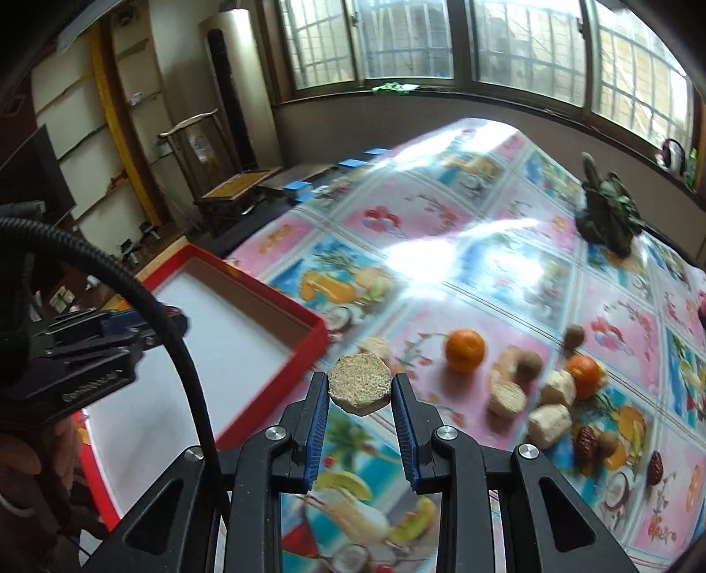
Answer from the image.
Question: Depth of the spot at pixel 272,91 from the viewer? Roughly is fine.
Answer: 1.40 metres

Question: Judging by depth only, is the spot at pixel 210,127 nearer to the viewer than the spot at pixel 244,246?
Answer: Nope

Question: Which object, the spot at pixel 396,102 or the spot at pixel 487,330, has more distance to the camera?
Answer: The spot at pixel 396,102

